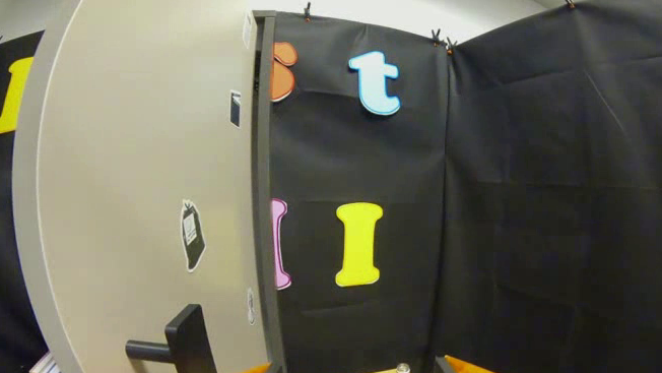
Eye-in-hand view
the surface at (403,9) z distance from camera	126.1 centimeters
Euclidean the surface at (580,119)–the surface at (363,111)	69.5 centimeters
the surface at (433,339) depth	117.7 centimeters
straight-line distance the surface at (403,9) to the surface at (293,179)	100.3 centimeters
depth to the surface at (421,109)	121.1 centimeters
